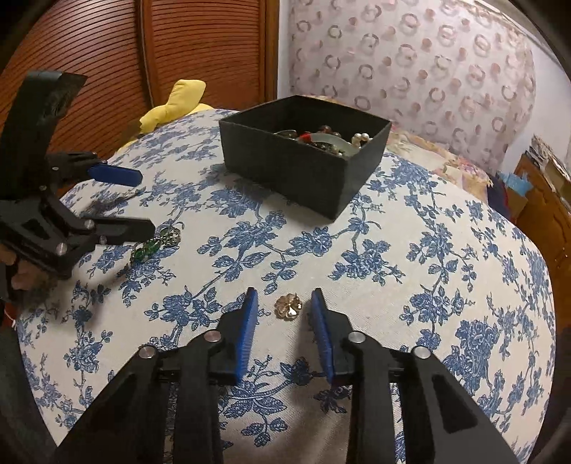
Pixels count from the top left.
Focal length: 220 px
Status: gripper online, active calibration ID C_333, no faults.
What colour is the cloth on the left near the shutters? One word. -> Yellow
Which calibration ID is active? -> Calibration ID C_333
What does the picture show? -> A gripper's two fingers reach toward a small ornate piece on a table with a blue and white floral cover, with a dark open box and another gripper nearby.
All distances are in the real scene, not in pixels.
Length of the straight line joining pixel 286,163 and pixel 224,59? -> The straight-line distance between pixel 286,163 and pixel 224,59 is 108.0 cm.
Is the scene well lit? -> Yes, the scene is bright and the table is clearly visible.
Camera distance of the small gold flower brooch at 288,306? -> The photo places the small gold flower brooch at 288,306 at a depth of 12.8 cm.
